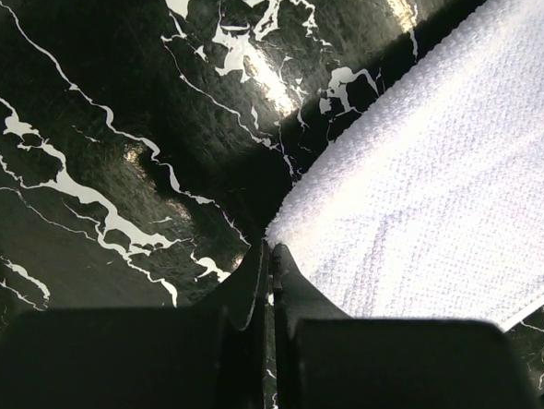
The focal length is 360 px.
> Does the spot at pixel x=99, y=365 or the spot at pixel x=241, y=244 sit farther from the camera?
The spot at pixel x=241, y=244
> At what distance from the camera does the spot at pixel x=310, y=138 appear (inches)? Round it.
7 inches
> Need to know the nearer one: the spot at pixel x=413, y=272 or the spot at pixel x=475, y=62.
The spot at pixel x=475, y=62
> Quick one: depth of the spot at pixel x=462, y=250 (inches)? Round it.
9 inches
